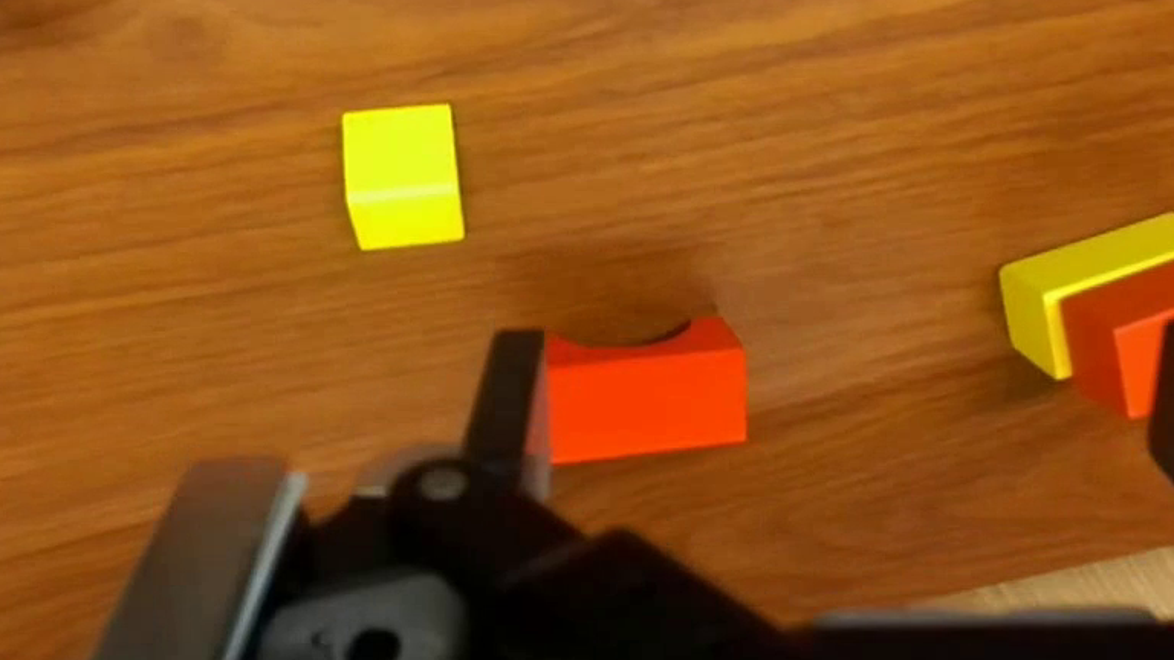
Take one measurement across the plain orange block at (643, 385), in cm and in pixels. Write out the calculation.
True span ≈ 3.2 cm
Opposite edges: (640, 347), (650, 452)
Span in pixels = √((650 − 640)² + (452 − 347)²) = 105 px
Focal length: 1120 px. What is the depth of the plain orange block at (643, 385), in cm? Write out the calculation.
Depth = focal length × true span / span in pixels = 1120 × 3.2 / 105 = 34.1 cm
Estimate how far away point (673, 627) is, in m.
0.09
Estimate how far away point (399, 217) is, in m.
0.30
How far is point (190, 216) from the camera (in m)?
0.31
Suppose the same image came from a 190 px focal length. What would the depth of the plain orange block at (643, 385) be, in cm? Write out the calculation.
Depth = focal length × true span / span in pixels = 190 × 3.2 / 105 = 5.8 cm
